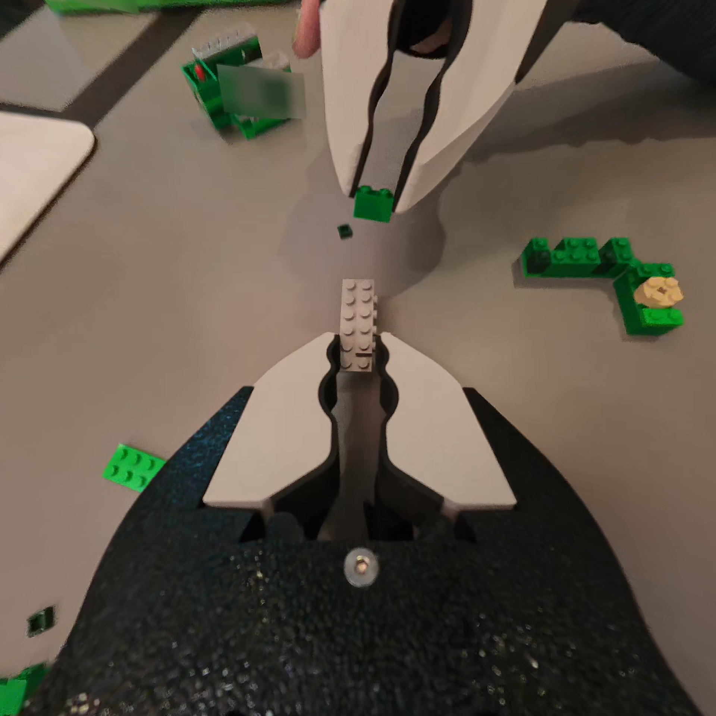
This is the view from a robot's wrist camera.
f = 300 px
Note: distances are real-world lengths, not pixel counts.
[INFO] the point at 48,614 ↔ the point at 352,421 distance: 15 centimetres
[INFO] the point at 213,253 ↔ the point at 591,280 distance: 23 centimetres
[INFO] the point at 72,299 ↔ the point at 56,141 distance: 16 centimetres
[INFO] depth reading for the point at 213,253: 19 centimetres
[INFO] additional distance the point at 56,141 beyond the point at 72,299: 5 centimetres
[INFO] camera range to the point at 352,421: 15 centimetres
